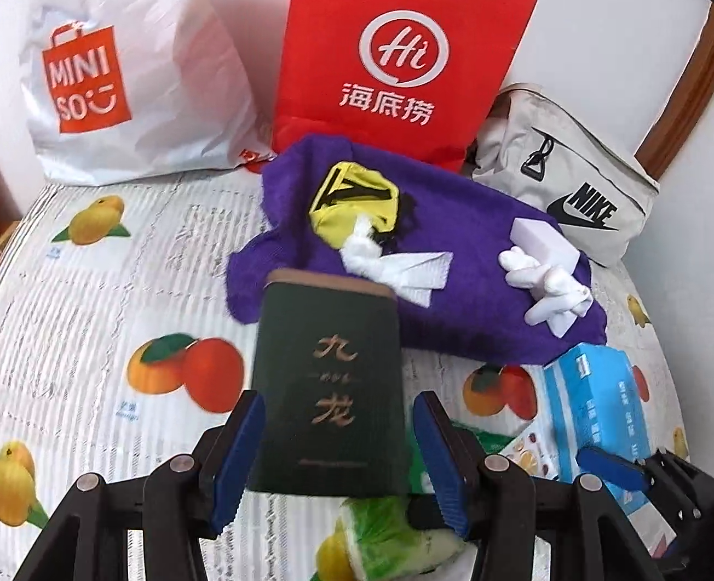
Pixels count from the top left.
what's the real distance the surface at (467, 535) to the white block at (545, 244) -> They're about 327 millimetres apart.
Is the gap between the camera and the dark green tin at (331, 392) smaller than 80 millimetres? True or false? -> False.
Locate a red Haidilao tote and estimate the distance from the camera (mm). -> (399, 47), 258 millimetres
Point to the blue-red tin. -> I can't see the blue-red tin here.
